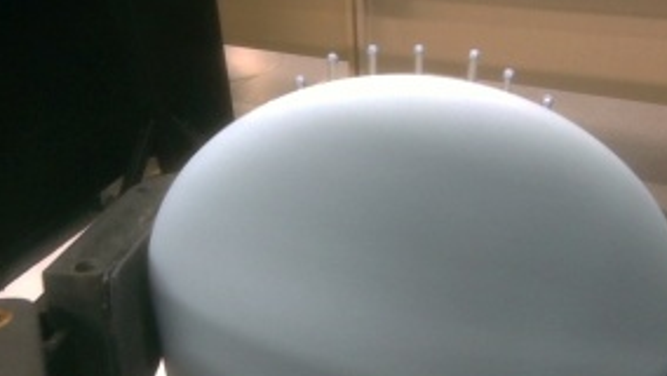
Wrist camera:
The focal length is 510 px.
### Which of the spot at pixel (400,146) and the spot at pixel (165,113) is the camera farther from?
the spot at pixel (165,113)

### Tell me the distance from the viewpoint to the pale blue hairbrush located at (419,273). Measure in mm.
approximately 66 millimetres

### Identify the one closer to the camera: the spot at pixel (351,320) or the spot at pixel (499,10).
the spot at pixel (351,320)

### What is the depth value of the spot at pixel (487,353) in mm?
approximately 66 millimetres

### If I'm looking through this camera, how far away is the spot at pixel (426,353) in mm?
approximately 66 millimetres

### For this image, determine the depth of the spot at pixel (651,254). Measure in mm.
approximately 67 millimetres

